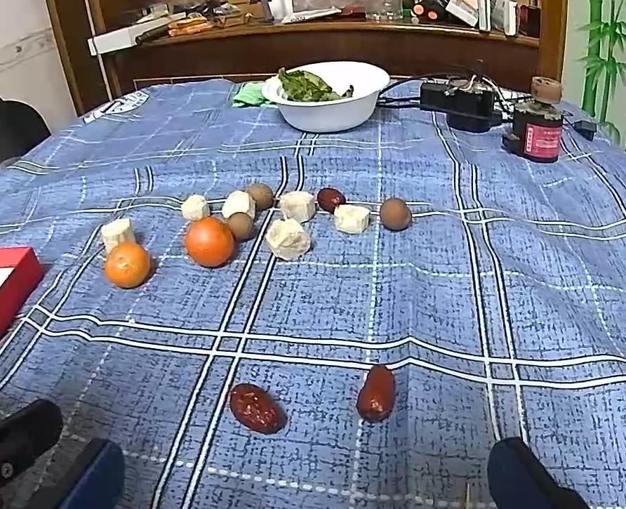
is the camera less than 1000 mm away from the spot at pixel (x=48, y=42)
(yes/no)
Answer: No
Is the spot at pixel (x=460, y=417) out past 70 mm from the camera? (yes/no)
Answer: Yes
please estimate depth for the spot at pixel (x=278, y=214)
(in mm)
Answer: 344 mm, roughly.
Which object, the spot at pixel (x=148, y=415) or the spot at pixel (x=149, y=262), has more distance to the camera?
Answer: The spot at pixel (x=149, y=262).
